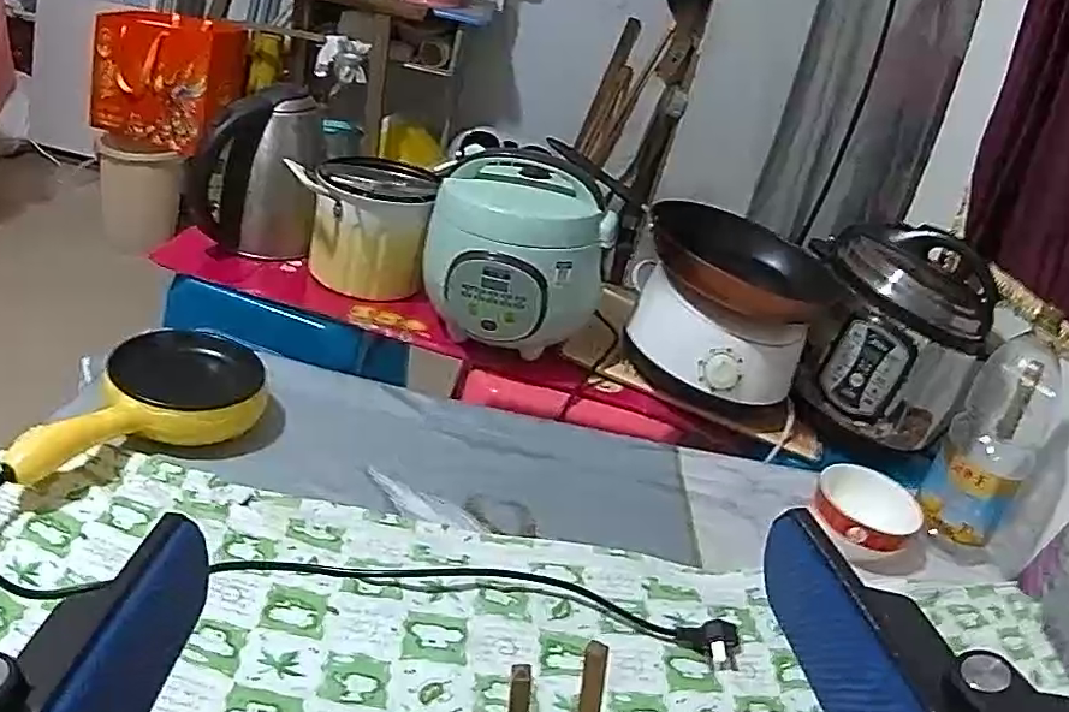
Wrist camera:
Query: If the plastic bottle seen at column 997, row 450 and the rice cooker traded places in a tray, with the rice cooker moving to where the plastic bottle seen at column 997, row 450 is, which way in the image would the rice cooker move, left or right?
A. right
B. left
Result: A.
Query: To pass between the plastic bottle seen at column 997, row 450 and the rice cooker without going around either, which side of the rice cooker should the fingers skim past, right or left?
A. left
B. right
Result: B.
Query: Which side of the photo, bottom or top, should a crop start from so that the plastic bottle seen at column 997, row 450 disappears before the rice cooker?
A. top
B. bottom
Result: B.
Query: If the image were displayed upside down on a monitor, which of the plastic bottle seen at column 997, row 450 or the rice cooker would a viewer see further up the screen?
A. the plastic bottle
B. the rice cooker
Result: A.
